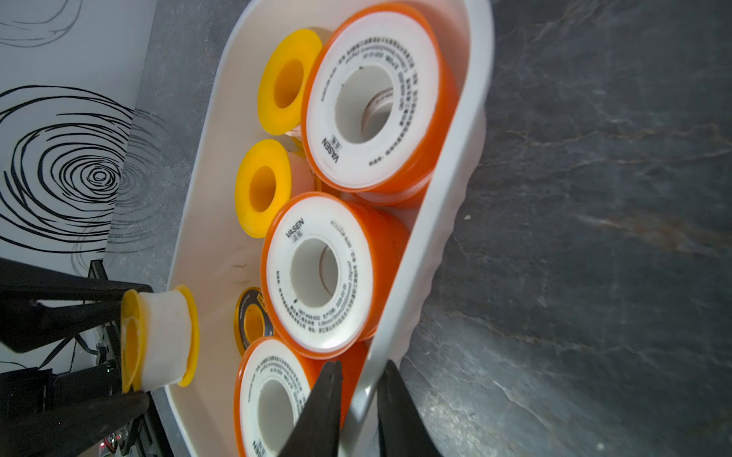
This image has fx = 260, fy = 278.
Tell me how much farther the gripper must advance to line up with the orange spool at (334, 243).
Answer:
Roughly 37 mm ahead of the tips.
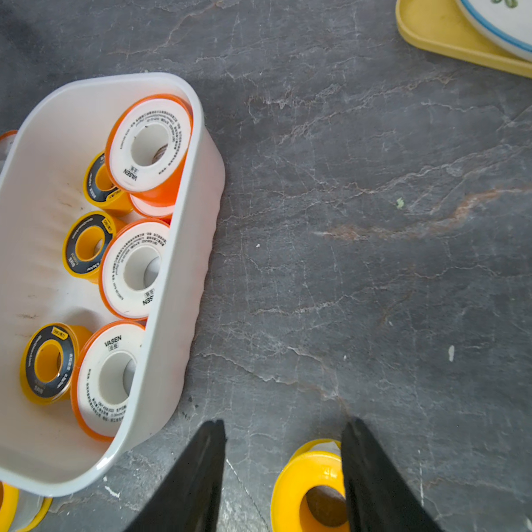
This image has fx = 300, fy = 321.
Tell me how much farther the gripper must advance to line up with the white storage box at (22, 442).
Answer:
Roughly 63 mm ahead of the tips.
